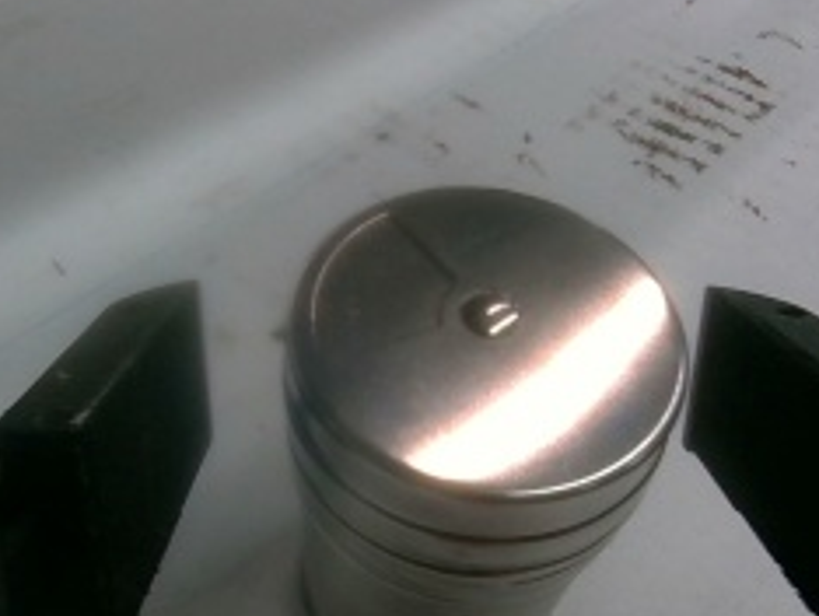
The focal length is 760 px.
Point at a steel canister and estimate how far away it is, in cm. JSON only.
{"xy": [491, 362], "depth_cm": 7.2}
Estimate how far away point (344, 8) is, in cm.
26.4
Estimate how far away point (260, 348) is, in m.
0.17
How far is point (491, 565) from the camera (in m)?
0.07
